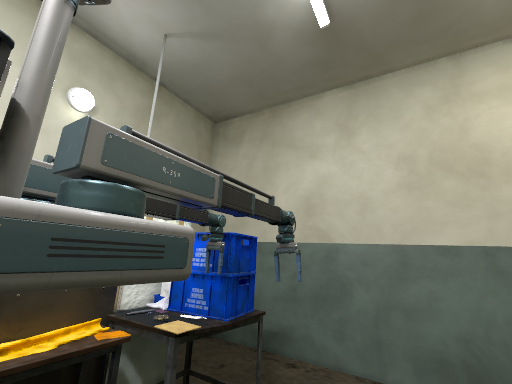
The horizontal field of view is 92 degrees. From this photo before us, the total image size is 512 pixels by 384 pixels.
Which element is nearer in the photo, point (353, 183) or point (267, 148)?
point (353, 183)

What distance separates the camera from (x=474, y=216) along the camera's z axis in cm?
186.4

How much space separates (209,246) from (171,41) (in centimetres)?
195.0

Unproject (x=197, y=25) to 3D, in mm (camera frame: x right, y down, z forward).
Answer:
(-477, -1358, 2031)

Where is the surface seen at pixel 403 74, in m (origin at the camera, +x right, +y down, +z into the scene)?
(1.405, -1.119, 2.373)

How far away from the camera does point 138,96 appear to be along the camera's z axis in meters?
2.537

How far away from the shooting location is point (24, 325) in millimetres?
962

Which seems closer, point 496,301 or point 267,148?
point 496,301

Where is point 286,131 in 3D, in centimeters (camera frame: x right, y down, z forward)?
(35.6, -70.7, 290.9)

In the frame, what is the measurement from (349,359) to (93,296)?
1989 millimetres

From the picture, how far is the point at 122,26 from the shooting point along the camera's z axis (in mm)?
2074

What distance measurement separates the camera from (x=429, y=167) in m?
2.087

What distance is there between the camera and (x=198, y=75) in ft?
8.555

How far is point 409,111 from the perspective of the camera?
7.444ft

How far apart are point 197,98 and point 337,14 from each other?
1743 millimetres

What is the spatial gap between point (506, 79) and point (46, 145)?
355.9cm

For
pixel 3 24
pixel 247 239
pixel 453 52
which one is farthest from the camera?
pixel 453 52

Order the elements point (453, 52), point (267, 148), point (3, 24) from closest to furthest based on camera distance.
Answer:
point (3, 24)
point (453, 52)
point (267, 148)

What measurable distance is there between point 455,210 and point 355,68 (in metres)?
1.535

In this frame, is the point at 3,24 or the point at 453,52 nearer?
the point at 3,24

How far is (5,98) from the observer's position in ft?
5.474

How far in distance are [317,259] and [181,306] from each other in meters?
1.454

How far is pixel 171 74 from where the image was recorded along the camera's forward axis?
261.2cm
